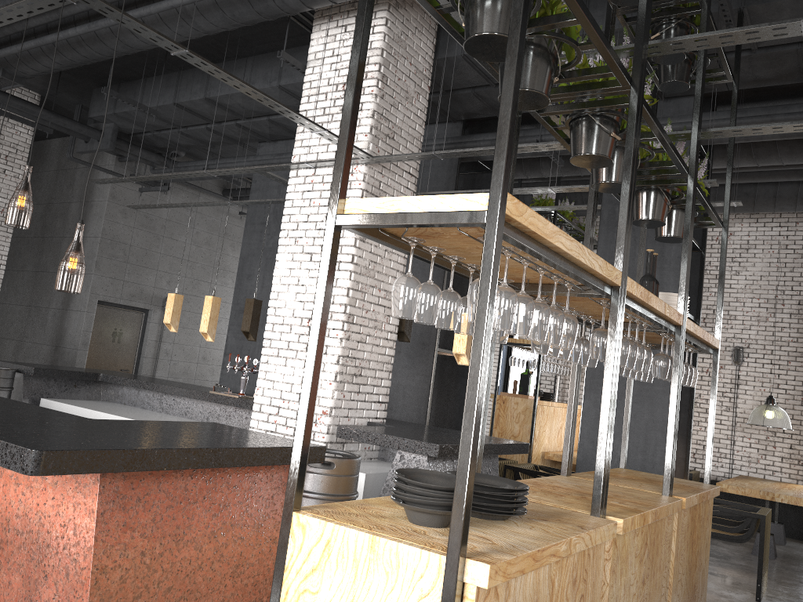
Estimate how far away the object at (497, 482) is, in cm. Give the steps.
Edges: (473, 481), (528, 486)
True size ≈ 19.7 cm
Size in pixels = √((528 - 473)² + (486 - 481)²) = 55 px
Focal length ≈ 700 px
Depth = focal length · true size / size in pixels = 700 · 19.7 / 55 = 250.7 cm
